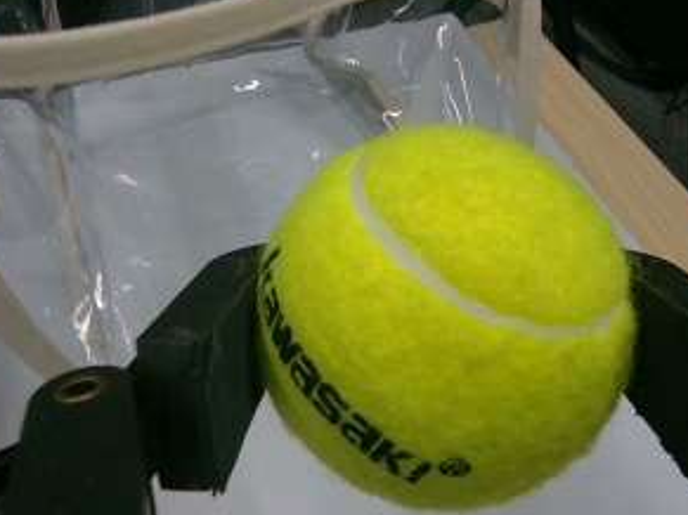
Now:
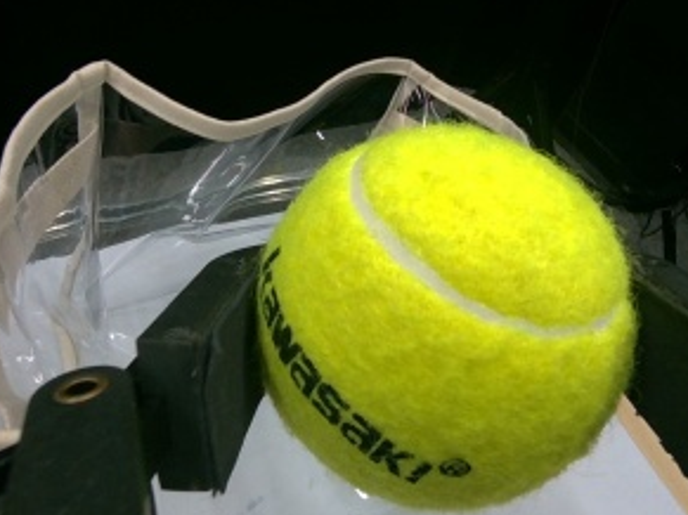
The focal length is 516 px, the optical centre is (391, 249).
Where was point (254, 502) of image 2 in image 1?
hidden
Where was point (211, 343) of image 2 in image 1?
on the gripper
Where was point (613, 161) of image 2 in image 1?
[638, 35]
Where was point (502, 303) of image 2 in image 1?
moved
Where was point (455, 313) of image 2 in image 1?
moved
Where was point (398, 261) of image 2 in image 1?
moved
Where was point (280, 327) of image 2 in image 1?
on the gripper
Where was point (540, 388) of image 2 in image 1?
moved
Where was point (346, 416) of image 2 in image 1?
on the gripper
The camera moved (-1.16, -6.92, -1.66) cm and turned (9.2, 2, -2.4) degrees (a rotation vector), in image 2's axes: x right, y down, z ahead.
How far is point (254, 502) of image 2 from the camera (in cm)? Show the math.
In image 1: hidden, so can't triangulate
Depth ≈ 30.9 cm
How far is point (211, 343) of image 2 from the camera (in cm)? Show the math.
In image 1: it moves with the camera, so can't triangulate
Depth ≈ 6.8 cm
